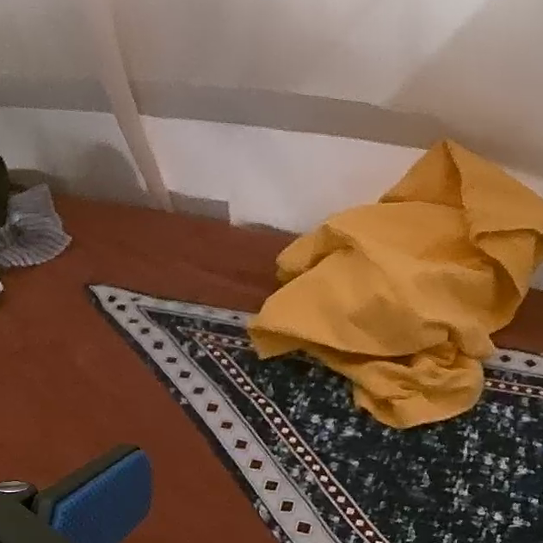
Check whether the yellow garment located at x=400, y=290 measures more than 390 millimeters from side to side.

Nope.

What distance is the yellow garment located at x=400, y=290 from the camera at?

Approx. 0.476 meters.

